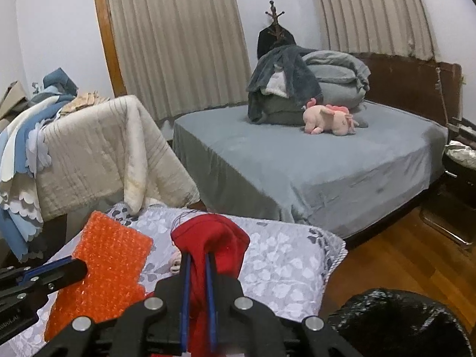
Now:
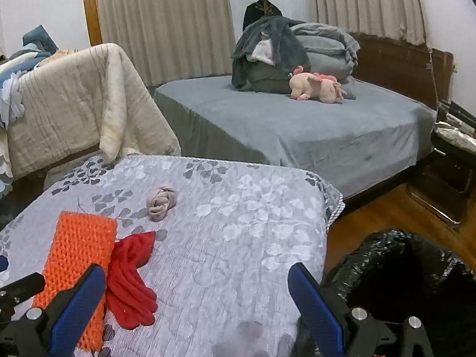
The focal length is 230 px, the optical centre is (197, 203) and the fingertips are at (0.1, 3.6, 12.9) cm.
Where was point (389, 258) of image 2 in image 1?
[368, 316]
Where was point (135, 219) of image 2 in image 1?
[158, 275]
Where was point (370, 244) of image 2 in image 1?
[351, 305]
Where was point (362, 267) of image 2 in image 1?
[338, 328]
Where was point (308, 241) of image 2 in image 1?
[301, 299]
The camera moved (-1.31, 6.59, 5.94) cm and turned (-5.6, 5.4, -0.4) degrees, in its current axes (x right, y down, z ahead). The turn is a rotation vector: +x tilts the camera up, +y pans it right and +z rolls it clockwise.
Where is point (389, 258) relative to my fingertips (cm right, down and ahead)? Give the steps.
Same point in image 1: (368, 316)
Lens distortion: large, but it has little effect on this depth
Without the rotation = (368, 316) rotated by (5.6, -5.4, 0.4) degrees = (330, 285)
Shift in x = 330 - 389 = -59 px
Pixels from centre = 330 - 197 = 133 px
Depth = (focal length × move right - pixels from centre × move ahead) / shift = (230 × (-1.31) - 133 × 5.94) / (-59) = (-301.3 - 790.02) / (-59) = -1091.32 / (-59) = 18.5 cm
Right of the camera ≈ 21.6 cm
Down from the camera ≈ 6.1 cm
From the fingertips = (right, down, depth) - fingertips = (21.6, 6.1, 18.5) - (0.1, 3.6, 12.9) = (21.5, 2.5, 5.6) cm
Between the fingers? no
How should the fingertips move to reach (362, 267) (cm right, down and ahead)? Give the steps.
Same point in image 1: (338, 328)
Lens distortion: too large to triangulate
Depth ≈ 17.9 cm
Right of the camera ≈ 16.4 cm
Down from the camera ≈ 6.4 cm
From the fingertips = (right, down, depth) - fingertips = (16.4, 6.4, 17.9) - (0.1, 3.6, 12.9) = (16.3, 2.8, 5.0) cm
Between the fingers? no
